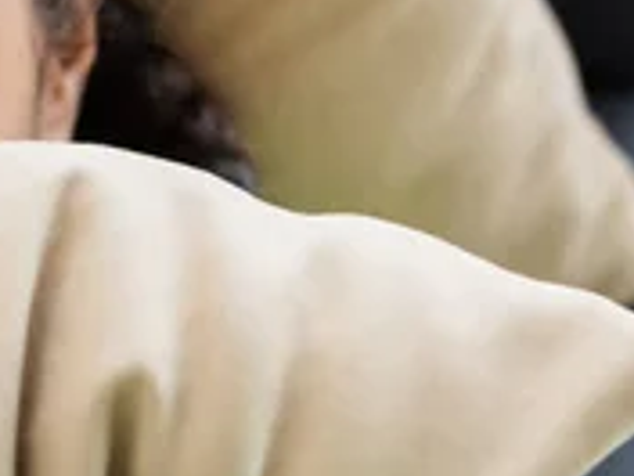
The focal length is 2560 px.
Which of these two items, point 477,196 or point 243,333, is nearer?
point 243,333

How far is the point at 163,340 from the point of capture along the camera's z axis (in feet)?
1.91

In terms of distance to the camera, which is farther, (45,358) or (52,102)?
(52,102)

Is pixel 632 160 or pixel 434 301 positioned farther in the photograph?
pixel 632 160

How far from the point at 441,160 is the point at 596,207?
74 mm

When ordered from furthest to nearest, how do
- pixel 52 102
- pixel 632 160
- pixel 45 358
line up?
pixel 632 160
pixel 52 102
pixel 45 358

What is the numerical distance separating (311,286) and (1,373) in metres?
0.08

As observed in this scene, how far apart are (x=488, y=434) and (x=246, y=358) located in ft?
0.20

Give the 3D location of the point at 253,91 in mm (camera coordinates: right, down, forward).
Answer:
(-23, -54, 949)

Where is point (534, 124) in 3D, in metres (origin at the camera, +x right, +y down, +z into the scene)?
(0.08, -0.04, 0.98)

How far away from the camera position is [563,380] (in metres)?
0.61

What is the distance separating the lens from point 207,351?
0.59 metres

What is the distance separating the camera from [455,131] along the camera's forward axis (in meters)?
0.96

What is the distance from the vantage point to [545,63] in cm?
99

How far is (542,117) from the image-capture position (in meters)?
0.99

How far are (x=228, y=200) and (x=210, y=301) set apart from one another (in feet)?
0.18

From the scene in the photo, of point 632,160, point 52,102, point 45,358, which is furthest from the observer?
point 632,160

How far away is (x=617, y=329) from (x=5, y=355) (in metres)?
0.15

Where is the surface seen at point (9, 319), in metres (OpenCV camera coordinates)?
(-0.07, 0.02, 0.58)

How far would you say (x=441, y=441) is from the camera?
0.60 m

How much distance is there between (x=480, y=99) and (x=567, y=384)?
37 cm

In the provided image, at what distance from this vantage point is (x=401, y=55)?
3.10 ft

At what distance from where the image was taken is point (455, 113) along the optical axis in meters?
0.96
